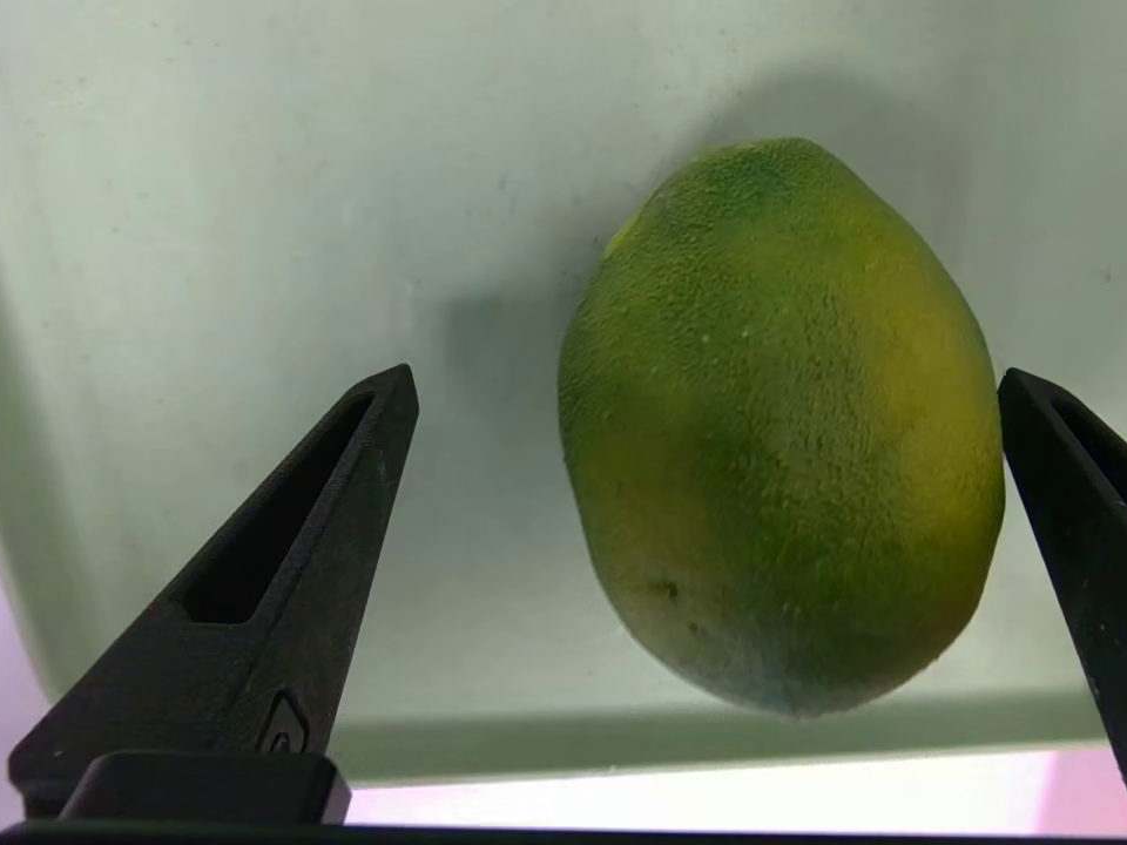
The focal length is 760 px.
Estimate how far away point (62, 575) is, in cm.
15.2
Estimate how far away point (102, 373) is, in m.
0.139
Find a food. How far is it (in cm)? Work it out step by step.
Position in the image: (778, 428)
Endpoints: (572, 485), (993, 373)
Apparent size = sqrt((993 - 572)**2 + (485 - 373)**2) = 436 px
Real size ~ 5.4 cm
Depth = focal length * real size / apparent size = 760 * 5.4 / 436 = 9.4 cm
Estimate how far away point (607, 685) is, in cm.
17.7
